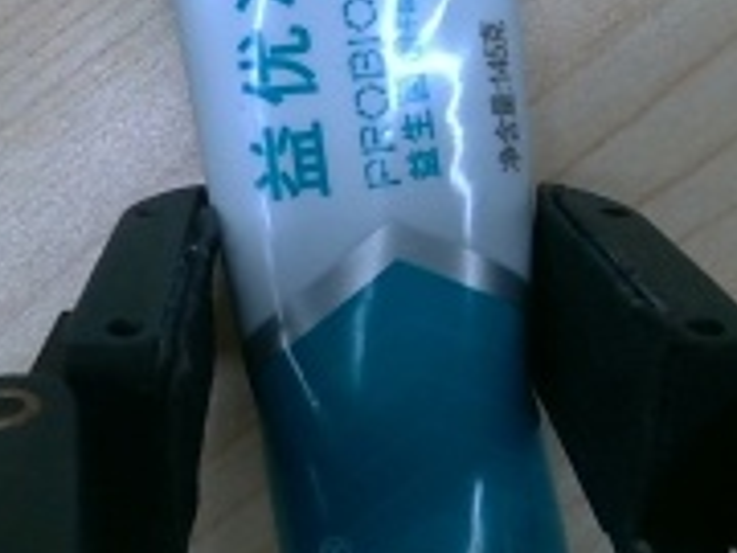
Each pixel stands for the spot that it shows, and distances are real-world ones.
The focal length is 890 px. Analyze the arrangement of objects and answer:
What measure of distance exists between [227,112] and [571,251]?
1.37 inches

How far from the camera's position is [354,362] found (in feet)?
0.270

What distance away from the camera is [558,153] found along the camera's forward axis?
0.373ft

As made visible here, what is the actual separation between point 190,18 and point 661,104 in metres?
0.061

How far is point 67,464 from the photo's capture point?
0.200 ft

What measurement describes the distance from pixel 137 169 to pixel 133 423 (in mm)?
50

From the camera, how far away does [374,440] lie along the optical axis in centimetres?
8.2

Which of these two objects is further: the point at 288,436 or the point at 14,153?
the point at 14,153

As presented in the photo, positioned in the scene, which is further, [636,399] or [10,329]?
[10,329]

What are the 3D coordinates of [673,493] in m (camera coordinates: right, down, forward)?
(0.024, 0.017, 0.076)

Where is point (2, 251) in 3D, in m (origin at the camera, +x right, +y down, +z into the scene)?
(-0.048, -0.003, 0.112)

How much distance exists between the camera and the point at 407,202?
8.3cm

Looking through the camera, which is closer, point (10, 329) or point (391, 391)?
point (391, 391)

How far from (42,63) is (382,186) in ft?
0.176

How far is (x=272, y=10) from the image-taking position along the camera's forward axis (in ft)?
0.267

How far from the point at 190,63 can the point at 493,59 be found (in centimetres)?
2.9

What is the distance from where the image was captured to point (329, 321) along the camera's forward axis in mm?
83

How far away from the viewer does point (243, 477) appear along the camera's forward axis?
4.51 inches

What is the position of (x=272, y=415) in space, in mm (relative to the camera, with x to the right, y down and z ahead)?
(-9, 13, 84)

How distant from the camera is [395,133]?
0.271 feet
